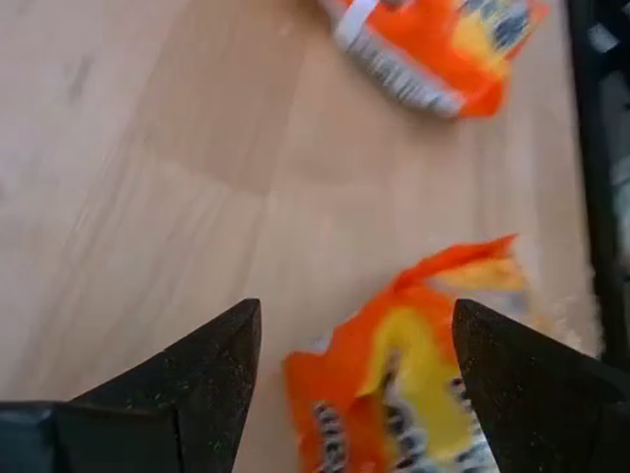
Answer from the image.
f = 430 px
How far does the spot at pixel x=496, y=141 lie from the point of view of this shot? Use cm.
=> Looks like 21.9 cm.
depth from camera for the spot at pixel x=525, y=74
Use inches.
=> Somewhere near 10.1 in.
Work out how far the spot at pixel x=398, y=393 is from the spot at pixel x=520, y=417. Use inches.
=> ~1.4 in
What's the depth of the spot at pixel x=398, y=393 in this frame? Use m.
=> It's 0.106 m away.
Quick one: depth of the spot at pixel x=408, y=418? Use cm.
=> Depth: 10.3 cm.
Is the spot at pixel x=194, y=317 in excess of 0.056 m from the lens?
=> yes
